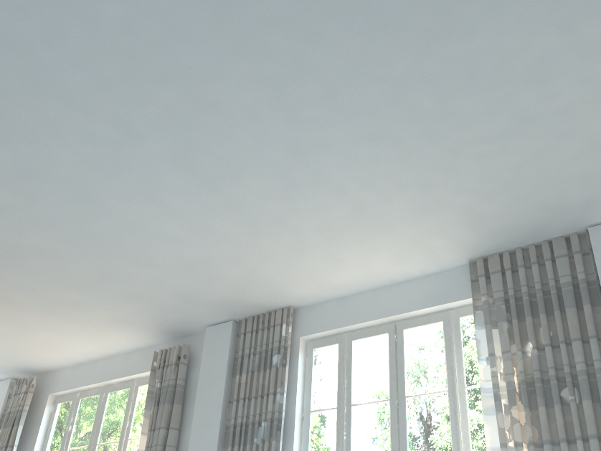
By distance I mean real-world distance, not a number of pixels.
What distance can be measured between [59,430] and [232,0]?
651cm

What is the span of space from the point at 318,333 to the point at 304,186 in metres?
2.00

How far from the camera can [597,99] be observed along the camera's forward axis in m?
3.70

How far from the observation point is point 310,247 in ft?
17.5

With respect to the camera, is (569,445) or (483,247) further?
(483,247)

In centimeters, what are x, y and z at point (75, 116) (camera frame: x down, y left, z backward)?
(-70, 144, -410)

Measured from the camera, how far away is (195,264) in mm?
5710

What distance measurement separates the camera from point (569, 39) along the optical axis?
3344mm

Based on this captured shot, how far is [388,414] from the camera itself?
536cm

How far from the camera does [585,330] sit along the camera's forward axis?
4.58 metres

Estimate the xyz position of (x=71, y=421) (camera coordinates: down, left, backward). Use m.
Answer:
(2.40, 2.81, -7.87)

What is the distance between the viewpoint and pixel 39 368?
8361mm

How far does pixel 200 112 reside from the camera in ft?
13.1

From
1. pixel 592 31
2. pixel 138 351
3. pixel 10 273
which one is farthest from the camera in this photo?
pixel 138 351

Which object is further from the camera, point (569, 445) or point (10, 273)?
point (10, 273)

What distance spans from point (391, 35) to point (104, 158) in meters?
2.21

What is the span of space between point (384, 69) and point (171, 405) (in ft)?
14.6

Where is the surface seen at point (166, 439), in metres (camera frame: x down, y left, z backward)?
(2.15, 1.34, -6.43)

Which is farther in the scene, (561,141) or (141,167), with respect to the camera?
(141,167)

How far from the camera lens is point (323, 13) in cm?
330

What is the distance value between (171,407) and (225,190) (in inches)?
116

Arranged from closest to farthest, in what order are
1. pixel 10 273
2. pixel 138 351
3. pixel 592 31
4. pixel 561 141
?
pixel 592 31 → pixel 561 141 → pixel 10 273 → pixel 138 351

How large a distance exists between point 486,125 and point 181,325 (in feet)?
13.8
